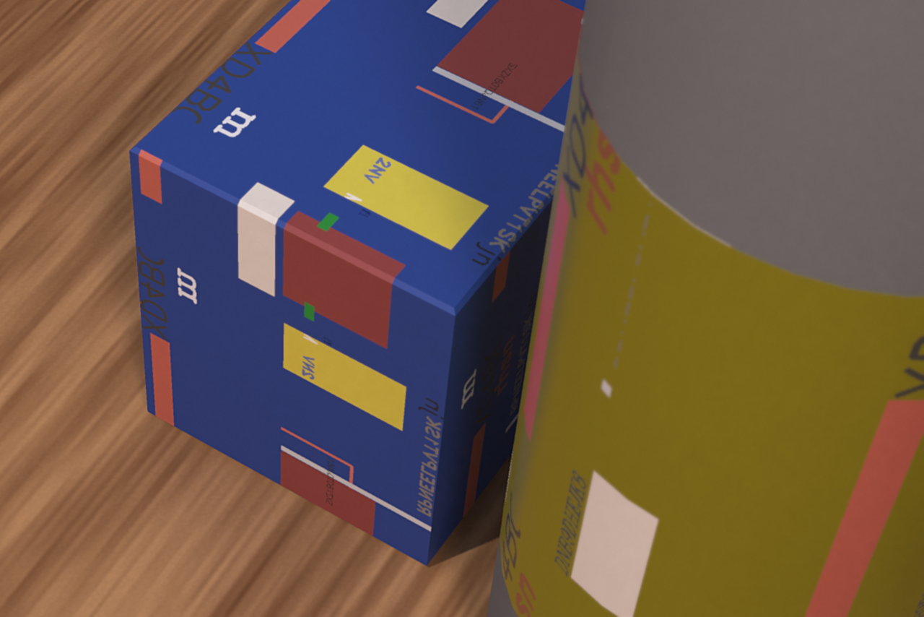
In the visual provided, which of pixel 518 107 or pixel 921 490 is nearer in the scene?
pixel 921 490

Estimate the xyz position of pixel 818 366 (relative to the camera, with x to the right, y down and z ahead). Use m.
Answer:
(0.044, 0.007, 0.239)

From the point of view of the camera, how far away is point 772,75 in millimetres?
211

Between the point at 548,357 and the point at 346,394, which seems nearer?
the point at 548,357

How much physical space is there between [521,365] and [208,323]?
60mm

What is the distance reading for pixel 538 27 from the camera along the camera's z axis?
0.369m

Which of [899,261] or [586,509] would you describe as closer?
[899,261]

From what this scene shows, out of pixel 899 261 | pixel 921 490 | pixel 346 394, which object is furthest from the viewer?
pixel 346 394

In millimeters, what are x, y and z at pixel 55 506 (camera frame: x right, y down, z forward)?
(-79, 38, 380)

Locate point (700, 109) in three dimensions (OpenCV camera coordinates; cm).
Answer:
(2.7, -2.3, 22.2)

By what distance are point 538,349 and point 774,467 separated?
0.045 meters

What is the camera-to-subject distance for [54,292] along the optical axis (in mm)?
416

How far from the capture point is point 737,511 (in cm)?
26.4

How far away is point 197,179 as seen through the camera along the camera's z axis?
336 millimetres

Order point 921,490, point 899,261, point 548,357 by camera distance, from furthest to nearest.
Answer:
point 548,357
point 921,490
point 899,261

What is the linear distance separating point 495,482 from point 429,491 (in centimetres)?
3.5

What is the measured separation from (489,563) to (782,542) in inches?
4.71

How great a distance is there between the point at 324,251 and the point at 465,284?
0.081ft

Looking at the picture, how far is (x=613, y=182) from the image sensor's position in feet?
0.798

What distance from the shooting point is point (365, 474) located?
0.367 metres

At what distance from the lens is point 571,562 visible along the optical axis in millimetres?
296

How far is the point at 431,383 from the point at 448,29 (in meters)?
0.071

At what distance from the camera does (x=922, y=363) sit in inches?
9.36
